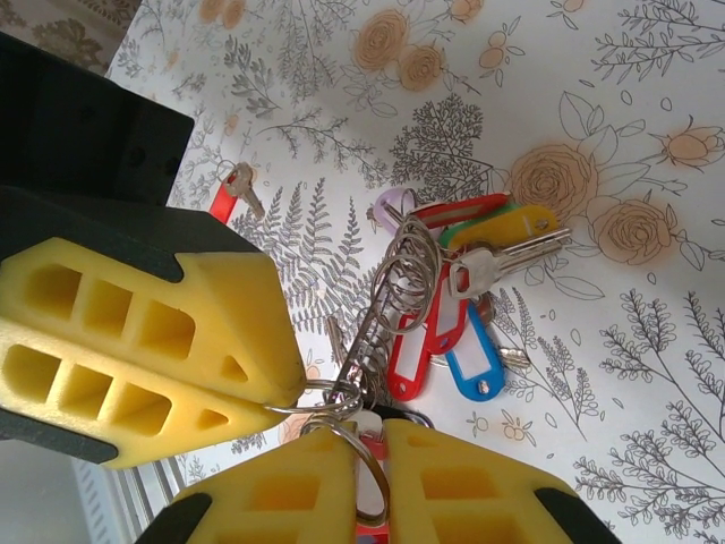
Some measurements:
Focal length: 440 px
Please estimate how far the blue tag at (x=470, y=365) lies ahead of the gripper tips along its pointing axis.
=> 9.7 cm.
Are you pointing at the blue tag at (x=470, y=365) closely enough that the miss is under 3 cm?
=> Nope.
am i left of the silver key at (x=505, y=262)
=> Yep.
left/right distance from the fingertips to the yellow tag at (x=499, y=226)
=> 5.7 cm right.
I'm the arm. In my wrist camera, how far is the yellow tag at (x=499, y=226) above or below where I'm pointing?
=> 0.9 cm up.
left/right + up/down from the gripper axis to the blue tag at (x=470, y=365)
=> 4.8 cm right, 5.4 cm down.
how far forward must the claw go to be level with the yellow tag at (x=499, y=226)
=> 11.0 cm.
